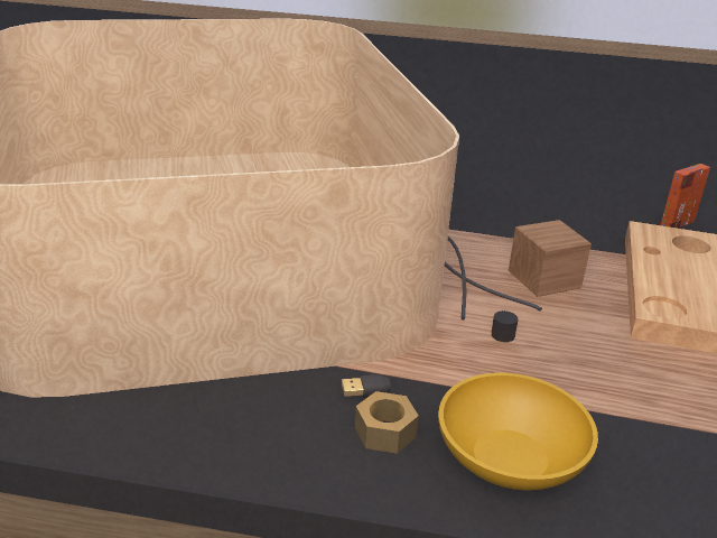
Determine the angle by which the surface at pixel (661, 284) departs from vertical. 90 deg
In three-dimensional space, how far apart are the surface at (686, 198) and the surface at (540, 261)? 21 centimetres
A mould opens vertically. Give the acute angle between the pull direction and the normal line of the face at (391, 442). 90 deg
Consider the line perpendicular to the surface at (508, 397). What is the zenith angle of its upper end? 52 deg
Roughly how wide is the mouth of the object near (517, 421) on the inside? 8 centimetres
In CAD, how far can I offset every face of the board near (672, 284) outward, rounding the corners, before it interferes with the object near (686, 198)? 3 centimetres
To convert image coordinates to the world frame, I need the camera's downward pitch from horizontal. 30 deg
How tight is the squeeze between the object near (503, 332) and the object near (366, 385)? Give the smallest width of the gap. 10 centimetres
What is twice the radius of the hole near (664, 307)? 3 centimetres
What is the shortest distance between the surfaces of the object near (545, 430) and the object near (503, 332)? 7 centimetres
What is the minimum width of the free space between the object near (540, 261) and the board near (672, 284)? 4 centimetres
